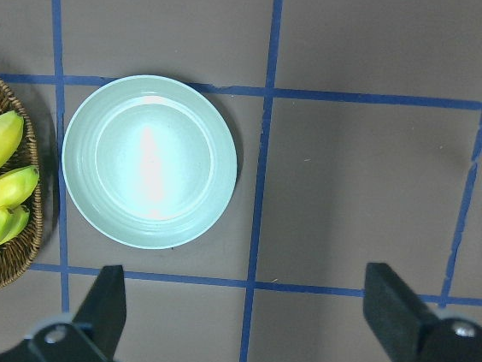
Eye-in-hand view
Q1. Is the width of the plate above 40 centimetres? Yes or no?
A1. no

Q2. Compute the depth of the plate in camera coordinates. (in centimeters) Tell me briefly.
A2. Close to 46.0 centimetres.

